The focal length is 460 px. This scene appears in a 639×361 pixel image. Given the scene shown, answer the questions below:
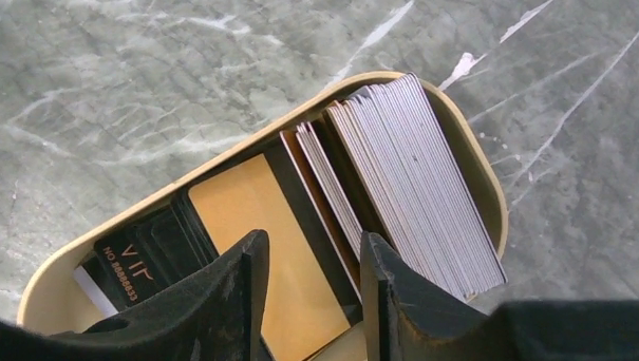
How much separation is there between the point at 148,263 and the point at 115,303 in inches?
0.94

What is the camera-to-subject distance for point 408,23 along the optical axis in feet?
0.715

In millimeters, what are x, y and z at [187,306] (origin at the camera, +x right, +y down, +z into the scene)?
(-24, 23, 85)

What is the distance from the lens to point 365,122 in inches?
6.25

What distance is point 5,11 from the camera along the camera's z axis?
0.201 m

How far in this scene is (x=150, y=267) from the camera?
0.633 ft

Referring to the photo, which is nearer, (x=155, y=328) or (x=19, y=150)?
(x=155, y=328)

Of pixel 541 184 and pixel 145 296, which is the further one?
pixel 541 184

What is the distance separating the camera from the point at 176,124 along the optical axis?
0.211 metres

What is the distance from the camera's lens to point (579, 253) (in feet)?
0.770

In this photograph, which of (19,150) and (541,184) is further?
(541,184)

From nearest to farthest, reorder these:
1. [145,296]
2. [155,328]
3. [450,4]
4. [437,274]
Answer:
[155,328] < [437,274] < [145,296] < [450,4]

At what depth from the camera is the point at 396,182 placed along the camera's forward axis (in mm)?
161

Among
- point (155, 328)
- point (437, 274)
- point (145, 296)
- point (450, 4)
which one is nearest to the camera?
point (155, 328)

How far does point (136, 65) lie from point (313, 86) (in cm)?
8.0

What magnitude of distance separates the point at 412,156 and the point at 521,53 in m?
0.108

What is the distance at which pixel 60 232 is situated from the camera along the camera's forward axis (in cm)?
20.9

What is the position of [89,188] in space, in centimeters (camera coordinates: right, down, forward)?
(-10.4, 0.4, 20.9)

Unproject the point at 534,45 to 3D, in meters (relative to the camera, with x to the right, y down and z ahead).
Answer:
(0.108, -0.067, 0.225)

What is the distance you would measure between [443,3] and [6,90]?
7.97 inches

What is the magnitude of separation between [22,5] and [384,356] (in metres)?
0.212

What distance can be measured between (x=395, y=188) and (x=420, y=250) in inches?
0.96

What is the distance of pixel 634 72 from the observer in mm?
231
